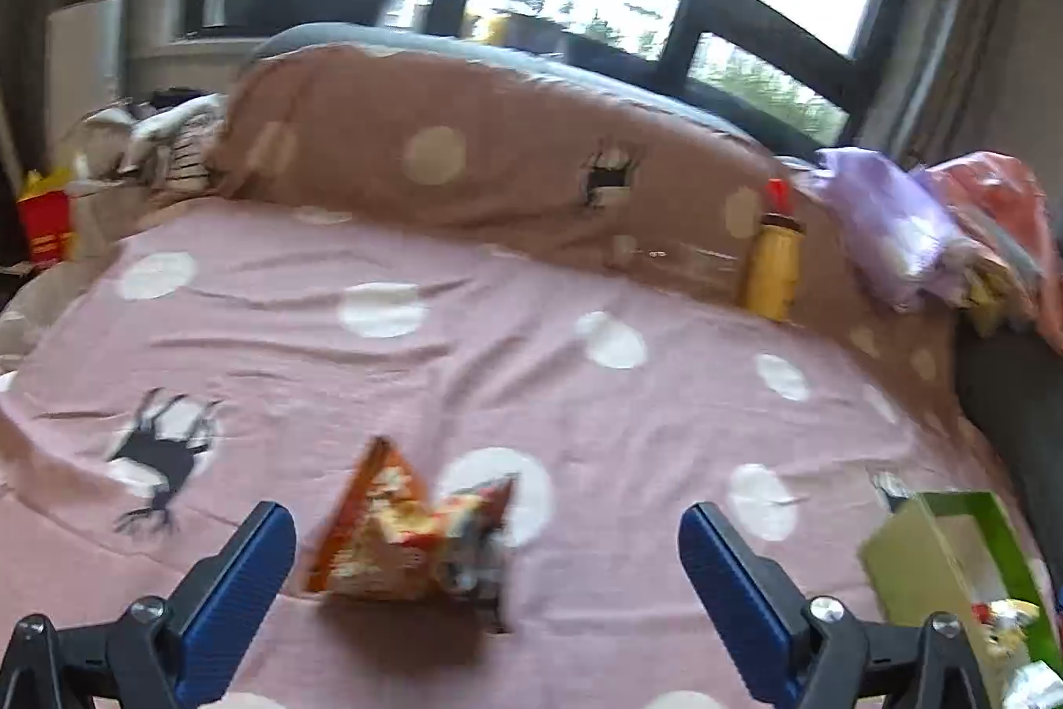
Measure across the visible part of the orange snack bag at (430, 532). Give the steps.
Physical size ≈ 7.7 cm
Edge pixels: (336, 514), (503, 547)
Size in pixels = √((503 - 336)² + (547 - 514)²) = 170 px
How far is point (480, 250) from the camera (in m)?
0.471
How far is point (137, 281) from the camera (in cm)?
31.1
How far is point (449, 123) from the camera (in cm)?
48.4
